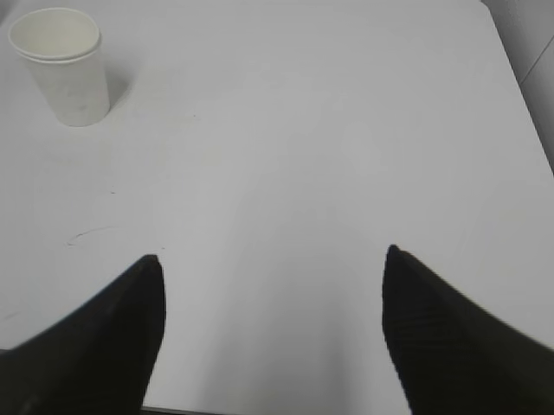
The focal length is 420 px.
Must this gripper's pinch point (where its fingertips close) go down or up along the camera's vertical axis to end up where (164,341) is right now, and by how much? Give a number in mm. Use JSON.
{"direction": "down", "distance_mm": 83}

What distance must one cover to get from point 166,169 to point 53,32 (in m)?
0.16

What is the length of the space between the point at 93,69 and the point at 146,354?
34.2 cm

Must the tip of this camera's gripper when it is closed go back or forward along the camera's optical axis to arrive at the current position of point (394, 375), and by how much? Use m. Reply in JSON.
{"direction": "forward", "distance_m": 0.191}

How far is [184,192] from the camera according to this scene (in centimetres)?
39.1

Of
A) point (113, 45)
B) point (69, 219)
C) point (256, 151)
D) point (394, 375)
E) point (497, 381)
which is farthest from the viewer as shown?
point (113, 45)

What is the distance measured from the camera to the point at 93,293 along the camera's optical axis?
32.7 centimetres

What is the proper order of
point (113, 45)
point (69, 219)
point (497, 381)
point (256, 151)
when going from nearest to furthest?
1. point (497, 381)
2. point (69, 219)
3. point (256, 151)
4. point (113, 45)

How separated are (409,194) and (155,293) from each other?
346 mm

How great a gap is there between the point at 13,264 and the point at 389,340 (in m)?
0.32

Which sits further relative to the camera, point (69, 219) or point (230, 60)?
point (230, 60)

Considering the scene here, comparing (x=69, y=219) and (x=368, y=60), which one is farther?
(x=368, y=60)

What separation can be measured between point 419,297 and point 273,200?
0.30 m

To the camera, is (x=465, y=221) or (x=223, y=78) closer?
(x=465, y=221)

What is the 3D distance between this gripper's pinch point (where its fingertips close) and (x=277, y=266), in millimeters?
237

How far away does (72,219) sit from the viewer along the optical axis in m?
0.36

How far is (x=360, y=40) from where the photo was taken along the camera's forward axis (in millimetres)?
562

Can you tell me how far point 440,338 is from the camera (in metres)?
0.09

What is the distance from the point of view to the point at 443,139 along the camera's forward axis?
0.47 meters

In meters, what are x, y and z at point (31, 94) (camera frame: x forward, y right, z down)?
(0.442, -0.255, -0.100)

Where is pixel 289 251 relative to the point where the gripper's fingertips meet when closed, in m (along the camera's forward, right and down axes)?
(0.244, 0.010, 0.026)

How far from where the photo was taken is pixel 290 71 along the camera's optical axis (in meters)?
0.51

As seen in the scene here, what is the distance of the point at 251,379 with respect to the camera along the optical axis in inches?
11.87

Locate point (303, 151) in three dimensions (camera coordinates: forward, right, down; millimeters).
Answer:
(435, 25, -41)

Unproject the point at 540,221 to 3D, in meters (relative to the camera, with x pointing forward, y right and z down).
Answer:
(0.411, 0.251, 0.029)

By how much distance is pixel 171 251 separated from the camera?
0.35 m
